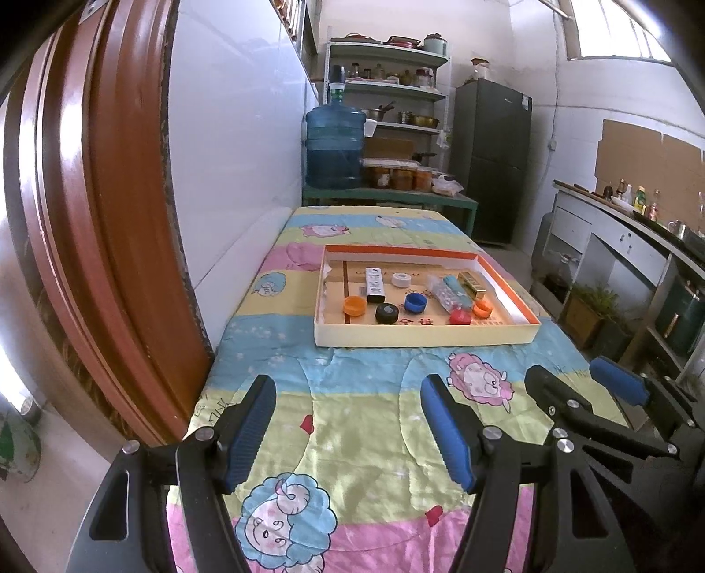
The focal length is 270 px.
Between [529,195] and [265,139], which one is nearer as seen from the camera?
[265,139]

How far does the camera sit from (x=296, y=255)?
0.499 meters

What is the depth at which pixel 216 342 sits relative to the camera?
29.7 centimetres

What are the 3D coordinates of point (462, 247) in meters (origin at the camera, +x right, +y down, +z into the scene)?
(0.273, -0.146, 0.599)

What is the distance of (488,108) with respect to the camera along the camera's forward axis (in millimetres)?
1460

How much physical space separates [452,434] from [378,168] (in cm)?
121.6

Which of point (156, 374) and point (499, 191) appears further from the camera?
point (499, 191)

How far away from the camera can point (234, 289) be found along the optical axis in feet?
1.165

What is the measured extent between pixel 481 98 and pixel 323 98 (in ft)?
4.048

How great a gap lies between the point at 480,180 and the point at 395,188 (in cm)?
119.2

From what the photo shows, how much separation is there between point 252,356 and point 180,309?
0.313 feet

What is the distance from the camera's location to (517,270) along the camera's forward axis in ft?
5.797

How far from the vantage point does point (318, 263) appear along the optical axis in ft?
1.554

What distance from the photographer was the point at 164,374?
0.647 ft

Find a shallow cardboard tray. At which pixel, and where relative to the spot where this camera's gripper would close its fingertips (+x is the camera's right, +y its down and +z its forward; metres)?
(423,337), offset (0.083, -0.002, 0.164)

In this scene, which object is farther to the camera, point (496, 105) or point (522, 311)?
point (496, 105)

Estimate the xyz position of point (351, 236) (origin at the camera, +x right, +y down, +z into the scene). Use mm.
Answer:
(6, -163, 601)

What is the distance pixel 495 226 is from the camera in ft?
6.781
